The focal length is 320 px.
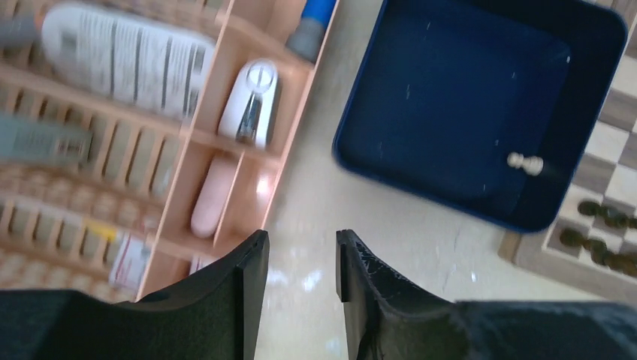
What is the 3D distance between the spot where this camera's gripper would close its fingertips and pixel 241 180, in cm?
12.2

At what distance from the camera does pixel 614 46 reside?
0.807ft

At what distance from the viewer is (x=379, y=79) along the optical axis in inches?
11.70

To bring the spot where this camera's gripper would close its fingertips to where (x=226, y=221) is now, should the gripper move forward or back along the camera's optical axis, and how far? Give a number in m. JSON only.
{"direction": "forward", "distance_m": 0.104}

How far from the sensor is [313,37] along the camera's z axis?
0.873 ft

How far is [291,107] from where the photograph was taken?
26.8 cm

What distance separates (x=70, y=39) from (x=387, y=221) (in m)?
0.32

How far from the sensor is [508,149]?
0.981ft

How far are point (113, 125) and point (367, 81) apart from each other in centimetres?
24.1

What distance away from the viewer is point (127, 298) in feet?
0.94

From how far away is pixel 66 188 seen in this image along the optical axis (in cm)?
27.0

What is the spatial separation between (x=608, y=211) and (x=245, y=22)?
33.8cm

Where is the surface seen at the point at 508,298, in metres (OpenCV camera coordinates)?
(0.179, 0.111, 0.310)

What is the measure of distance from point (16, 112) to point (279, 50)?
0.26 m

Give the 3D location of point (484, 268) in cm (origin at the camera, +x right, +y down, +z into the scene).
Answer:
(15.5, 8.3, 30.8)

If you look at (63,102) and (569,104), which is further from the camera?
(63,102)

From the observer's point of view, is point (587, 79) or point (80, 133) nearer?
point (587, 79)

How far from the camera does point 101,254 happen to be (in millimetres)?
305

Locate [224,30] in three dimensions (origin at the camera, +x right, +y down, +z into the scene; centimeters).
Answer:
(-6.5, -10.1, 21.2)

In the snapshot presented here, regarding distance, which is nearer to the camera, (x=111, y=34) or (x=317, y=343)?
(x=111, y=34)

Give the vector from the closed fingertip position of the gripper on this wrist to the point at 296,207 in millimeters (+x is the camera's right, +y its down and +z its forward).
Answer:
(-18, -2, 159)

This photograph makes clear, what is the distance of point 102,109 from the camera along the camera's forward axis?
28.1 cm

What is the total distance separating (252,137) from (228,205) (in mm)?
56

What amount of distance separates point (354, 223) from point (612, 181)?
22.8cm

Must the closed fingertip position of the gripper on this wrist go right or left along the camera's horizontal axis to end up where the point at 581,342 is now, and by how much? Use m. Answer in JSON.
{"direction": "right", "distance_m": 0.033}
